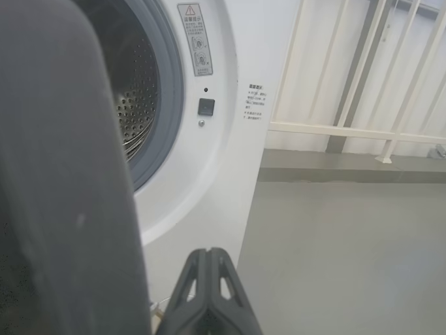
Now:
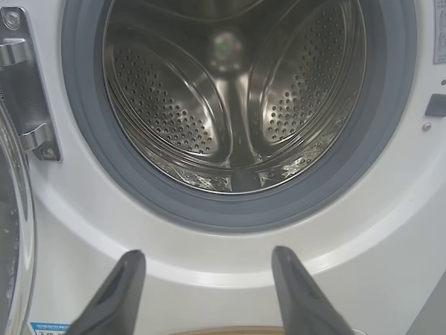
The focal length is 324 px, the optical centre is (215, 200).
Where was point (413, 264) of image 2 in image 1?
[215, 231]
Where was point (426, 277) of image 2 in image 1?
[229, 242]
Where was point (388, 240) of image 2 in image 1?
[192, 213]
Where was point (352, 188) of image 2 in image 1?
[157, 173]
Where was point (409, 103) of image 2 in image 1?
[184, 105]
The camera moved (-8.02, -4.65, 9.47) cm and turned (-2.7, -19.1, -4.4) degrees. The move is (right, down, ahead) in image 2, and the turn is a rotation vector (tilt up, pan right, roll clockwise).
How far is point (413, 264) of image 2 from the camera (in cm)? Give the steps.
In image 1: (215, 231)
Lens distortion: small
With the camera's turn undone = (215, 231) rotated by (2.7, 19.1, 4.4) degrees = (325, 221)
Disparity in x = 325 - 413 = -88 px
Pixels from centre = 325 - 215 = 110 px
Depth = (focal length * move right - pixels from centre * move ahead) / disparity = (324 * (-8.02) - 110 * 9.47) / (-88) = (-2598.48 - 1041.7) / (-88) = -3640.18 / (-88) = 41.4 cm
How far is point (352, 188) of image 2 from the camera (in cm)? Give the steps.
In image 1: (157, 173)
Lens distortion: small
With the camera's turn undone = (157, 173) rotated by (2.7, 19.1, 4.4) degrees = (269, 157)
Disparity in x = 269 - 352 = -83 px
Pixels from centre = 269 - 215 = 54 px
Depth = (focal length * move right - pixels from centre * move ahead) / disparity = (324 * (-8.02) - 54 * 9.47) / (-83) = (-2598.48 - 511.38) / (-83) = -3109.86 / (-83) = 37.5 cm
